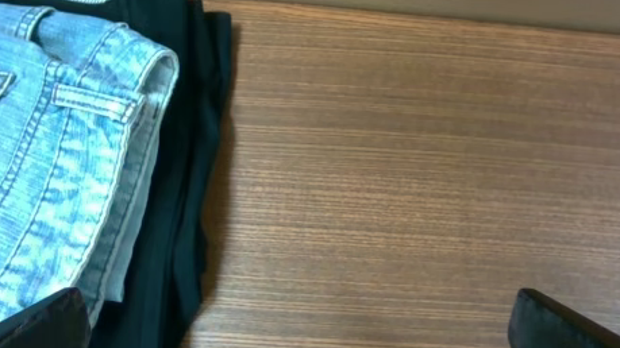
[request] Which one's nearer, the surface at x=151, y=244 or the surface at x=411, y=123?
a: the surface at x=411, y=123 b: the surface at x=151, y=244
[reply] b
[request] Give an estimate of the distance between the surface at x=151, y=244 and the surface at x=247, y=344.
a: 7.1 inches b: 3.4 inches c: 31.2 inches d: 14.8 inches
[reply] b
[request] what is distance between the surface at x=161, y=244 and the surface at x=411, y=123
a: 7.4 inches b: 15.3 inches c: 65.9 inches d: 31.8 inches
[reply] a
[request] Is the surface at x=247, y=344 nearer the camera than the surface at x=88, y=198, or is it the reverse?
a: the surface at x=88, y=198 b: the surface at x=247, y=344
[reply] a
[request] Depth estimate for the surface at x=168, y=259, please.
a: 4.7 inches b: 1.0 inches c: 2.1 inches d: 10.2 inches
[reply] d
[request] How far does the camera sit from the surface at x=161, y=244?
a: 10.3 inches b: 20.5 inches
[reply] a
